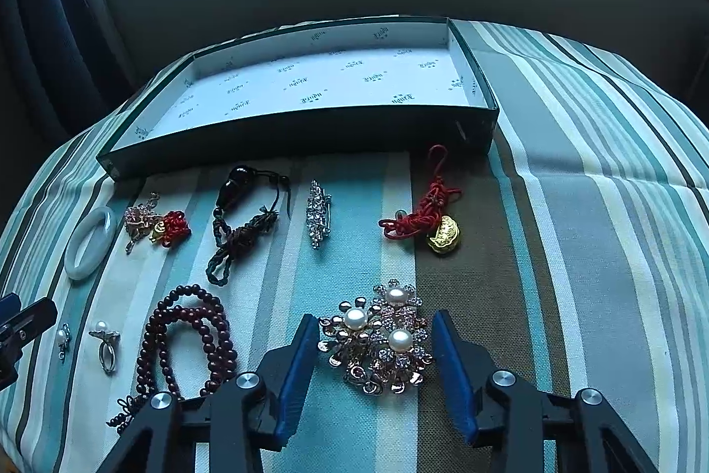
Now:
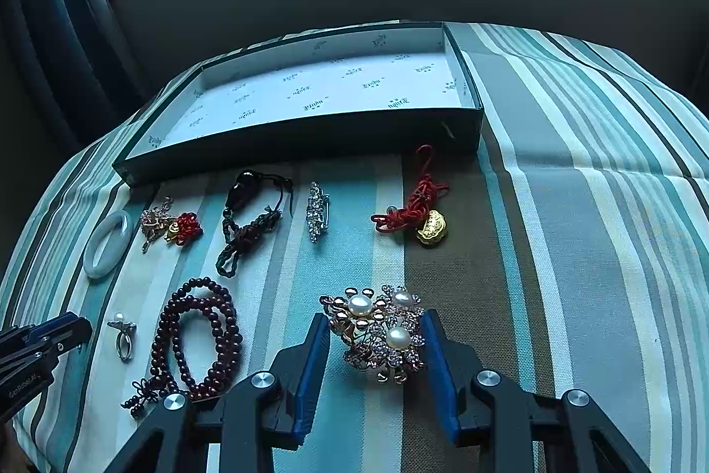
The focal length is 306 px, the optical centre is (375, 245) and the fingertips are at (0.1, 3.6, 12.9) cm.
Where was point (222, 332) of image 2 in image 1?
[214, 348]
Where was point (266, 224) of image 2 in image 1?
[261, 226]
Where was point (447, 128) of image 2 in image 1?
[460, 128]
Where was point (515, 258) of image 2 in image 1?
[531, 266]
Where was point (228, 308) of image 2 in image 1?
[220, 321]
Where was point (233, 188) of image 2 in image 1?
[225, 185]
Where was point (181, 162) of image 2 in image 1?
[169, 155]
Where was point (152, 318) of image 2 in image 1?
[137, 328]
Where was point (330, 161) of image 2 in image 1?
[331, 158]
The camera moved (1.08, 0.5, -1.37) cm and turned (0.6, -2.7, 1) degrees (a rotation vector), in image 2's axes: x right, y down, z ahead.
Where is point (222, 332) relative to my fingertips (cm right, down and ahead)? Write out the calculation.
In image 1: (214, 348)
Lens distortion: too large to triangulate
Estimated depth ≈ 13.3 cm
Right of the camera ≈ -7.6 cm
Down from the camera ≈ 4.3 cm
Offset = (right, down, depth) - fingertips = (-7.6, 4.3, 13.3) - (0.1, 3.6, 12.9) = (-7.7, 0.7, 0.4) cm
Between the fingers? no
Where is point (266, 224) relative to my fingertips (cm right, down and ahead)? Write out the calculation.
In image 1: (261, 226)
Lens distortion: small
Corrected for the turn = (261, 226) rotated by (-0.6, 2.7, -1) degrees = (277, 231)
Parallax in x = 277 - 266 = 11 px
Pixels from centre = 277 - 375 = -98 px
Depth = (focal length * move right - pixels from centre * move ahead) / parallax = (306 * 1.08 - (-98) * (-1.37)) / 11 = (330.48 - 134.26) / 11 = 196.22 / 11 = 17.8 cm
Right of the camera ≈ -6.7 cm
Down from the camera ≈ -1.3 cm
Offset = (right, down, depth) - fingertips = (-6.7, -1.3, 17.8) - (0.1, 3.6, 12.9) = (-6.8, -4.9, 4.9) cm
Between the fingers? no
